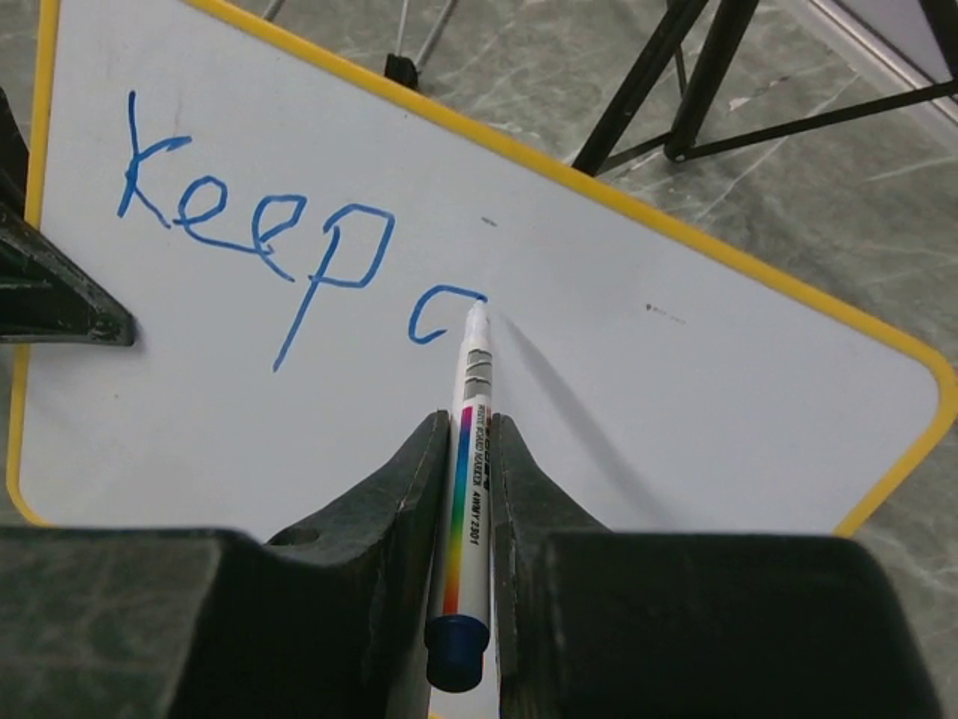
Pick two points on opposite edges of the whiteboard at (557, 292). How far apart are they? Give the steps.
Physical span ≈ 31.0 cm
Opposite edges: (71, 257), (864, 315)
Span in the image = sqrt((864 - 71)^2 + (315 - 257)^2) = 795 px
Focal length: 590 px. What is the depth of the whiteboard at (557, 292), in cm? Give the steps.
Distance = focal length * physical span / span in the image = 590 * 31.0 / 795 = 23.0 cm
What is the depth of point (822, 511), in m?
0.222
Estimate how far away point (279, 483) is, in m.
0.264
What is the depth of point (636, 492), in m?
0.233
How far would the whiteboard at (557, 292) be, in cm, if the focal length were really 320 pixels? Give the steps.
Distance = focal length * physical span / span in the image = 320 * 31.0 / 795 = 12.5 cm
